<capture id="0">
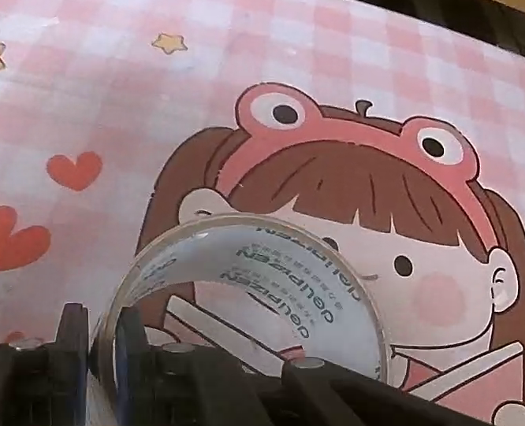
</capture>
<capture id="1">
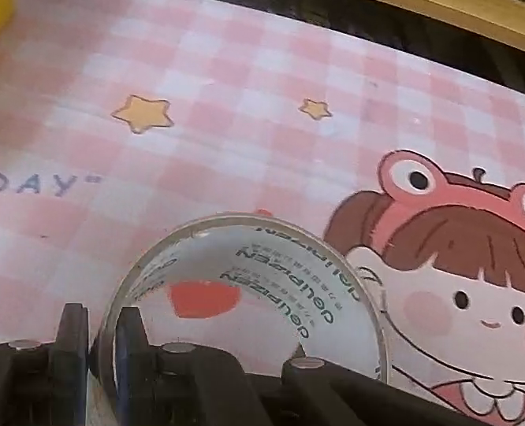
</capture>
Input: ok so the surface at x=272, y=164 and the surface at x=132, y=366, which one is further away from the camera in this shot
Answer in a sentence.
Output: From the camera's viewpoint, the farther of the surface at x=272, y=164 and the surface at x=132, y=366 is the surface at x=272, y=164.
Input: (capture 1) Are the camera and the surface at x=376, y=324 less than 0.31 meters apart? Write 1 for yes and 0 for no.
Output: 1
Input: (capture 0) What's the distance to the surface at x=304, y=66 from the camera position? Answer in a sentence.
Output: As far as I can tell, the surface at x=304, y=66 is 0.342 meters from the camera.
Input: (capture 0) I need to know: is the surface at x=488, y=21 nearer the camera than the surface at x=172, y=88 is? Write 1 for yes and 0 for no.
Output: 0
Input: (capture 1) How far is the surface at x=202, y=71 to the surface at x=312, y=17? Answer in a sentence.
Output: The 3D distance between the surface at x=202, y=71 and the surface at x=312, y=17 comes to 0.230 meters.
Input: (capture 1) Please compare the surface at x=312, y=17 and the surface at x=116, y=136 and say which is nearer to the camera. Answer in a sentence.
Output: Of the surface at x=312, y=17 and the surface at x=116, y=136, the camera is closer to the surface at x=116, y=136.
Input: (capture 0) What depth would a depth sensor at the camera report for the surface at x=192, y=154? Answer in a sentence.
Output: The depth of the surface at x=192, y=154 is 0.279 meters.
